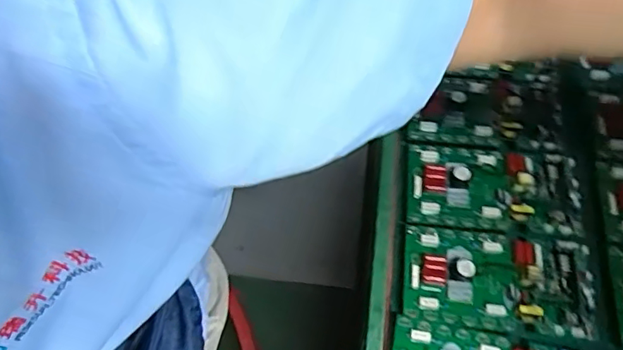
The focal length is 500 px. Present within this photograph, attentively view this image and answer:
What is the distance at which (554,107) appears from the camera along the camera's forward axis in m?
0.754

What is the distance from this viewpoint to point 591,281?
61.7 centimetres

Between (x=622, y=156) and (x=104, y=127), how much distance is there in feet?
2.397

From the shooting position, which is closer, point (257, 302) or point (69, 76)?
point (69, 76)

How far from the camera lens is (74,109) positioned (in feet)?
0.581

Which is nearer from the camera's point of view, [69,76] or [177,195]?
[69,76]

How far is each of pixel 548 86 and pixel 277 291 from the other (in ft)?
2.296

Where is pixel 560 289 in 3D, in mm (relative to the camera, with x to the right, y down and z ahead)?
(304, 140, 613)

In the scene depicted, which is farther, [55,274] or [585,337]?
[585,337]

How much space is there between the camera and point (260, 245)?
1190mm

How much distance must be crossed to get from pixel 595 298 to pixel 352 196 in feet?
2.034

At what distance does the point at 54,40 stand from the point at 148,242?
0.110 meters

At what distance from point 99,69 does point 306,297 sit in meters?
1.003

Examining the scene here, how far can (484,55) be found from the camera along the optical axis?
0.902ft

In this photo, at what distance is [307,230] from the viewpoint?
1186 mm

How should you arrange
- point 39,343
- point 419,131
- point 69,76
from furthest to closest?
point 419,131
point 39,343
point 69,76

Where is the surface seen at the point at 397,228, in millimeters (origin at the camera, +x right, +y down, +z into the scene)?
(120, 74, 698)

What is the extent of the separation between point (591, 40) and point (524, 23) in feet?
0.105

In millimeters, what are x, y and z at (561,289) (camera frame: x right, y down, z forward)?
(304, 139, 613)

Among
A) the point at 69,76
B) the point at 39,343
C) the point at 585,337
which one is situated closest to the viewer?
the point at 69,76

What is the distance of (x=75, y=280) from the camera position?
249 mm

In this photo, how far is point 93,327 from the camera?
0.275m

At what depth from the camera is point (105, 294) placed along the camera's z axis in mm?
263
